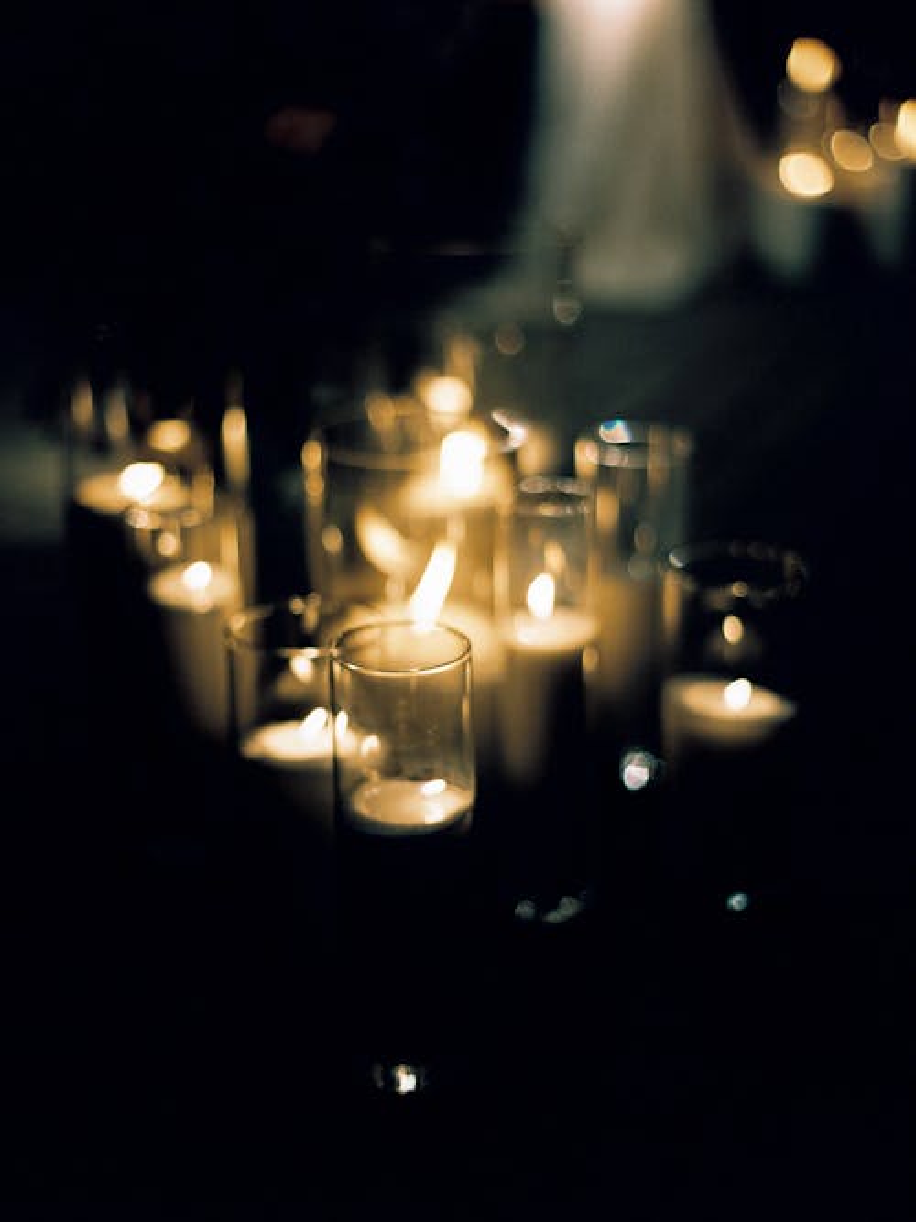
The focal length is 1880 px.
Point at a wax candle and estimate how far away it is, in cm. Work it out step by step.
Location: (541, 680)
Opposite edges: (523, 783), (548, 574)
Size in pixels = sqrt((548 - 523)^2 + (783 - 574)^2) = 210 px
Actual size ≈ 12.5 cm
Depth = focal length * actual size / size in pixels = 1880 * 12.5 / 210 = 111.9 cm
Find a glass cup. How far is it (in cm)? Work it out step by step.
Location: (402, 845)
Opposite edges: (402, 621), (405, 1091)
Size in pixels = sqrt((405 - 402)^2 + (1091 - 621)^2) = 470 px
Actual size ≈ 24.9 cm
Depth = focal length * actual size / size in pixels = 1880 * 24.9 / 470 = 99.6 cm
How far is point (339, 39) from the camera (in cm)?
103.2
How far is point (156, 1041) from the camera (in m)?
1.031
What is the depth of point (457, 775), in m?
1.011
